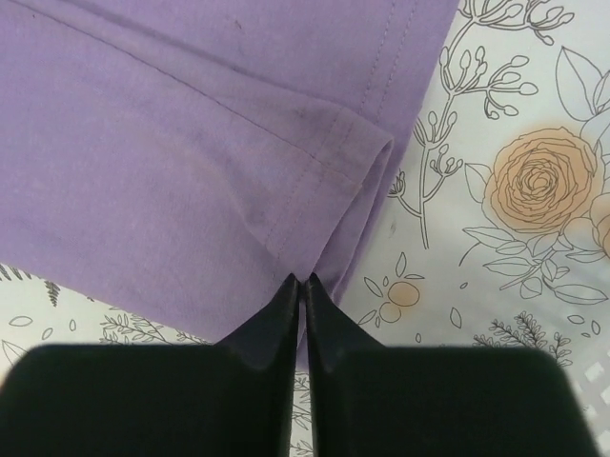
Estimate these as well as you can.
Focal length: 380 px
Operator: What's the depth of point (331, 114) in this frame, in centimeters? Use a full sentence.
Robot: The depth of point (331, 114) is 13.3 cm.
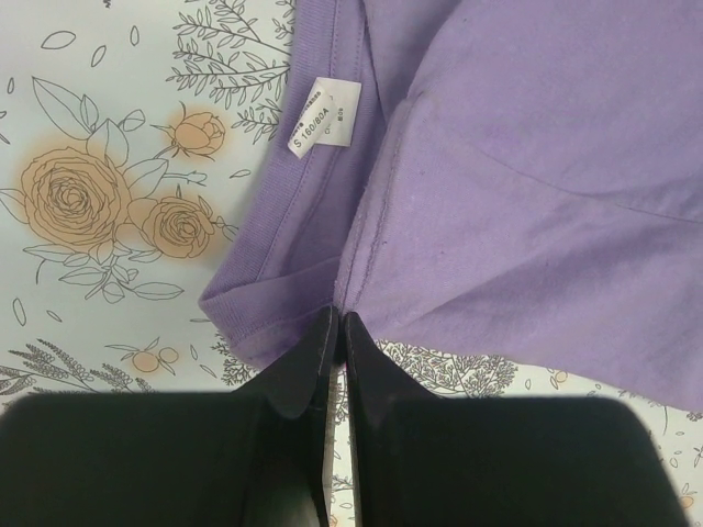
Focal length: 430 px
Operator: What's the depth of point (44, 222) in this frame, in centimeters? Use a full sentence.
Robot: The depth of point (44, 222) is 17.2 cm.
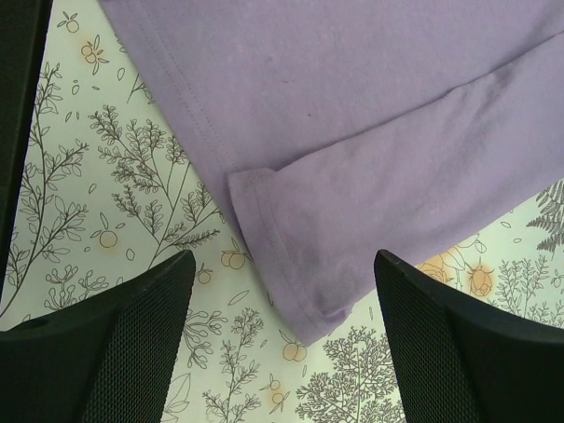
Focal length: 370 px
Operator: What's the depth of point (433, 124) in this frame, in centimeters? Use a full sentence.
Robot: The depth of point (433, 124) is 22.6 cm.
